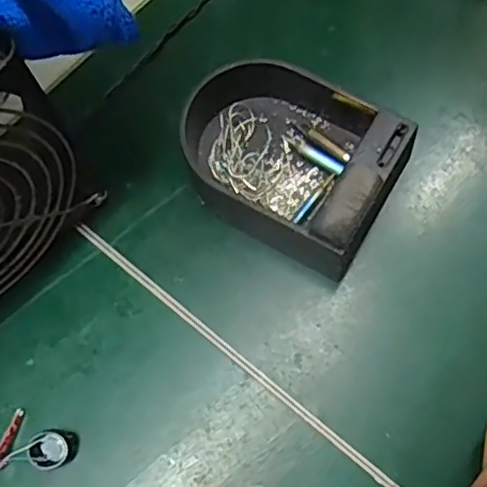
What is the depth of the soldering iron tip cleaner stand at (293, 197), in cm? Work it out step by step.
Opposite edges: (187, 99), (382, 206)
True size ≈ 10.6 cm
Size in the image = √((382 − 187)² + (206 − 99)²) = 222 px
Focal length ≈ 620 px
Depth = focal length × true size ÷ size in the image = 620 × 10.6 ÷ 222 = 29.6 cm
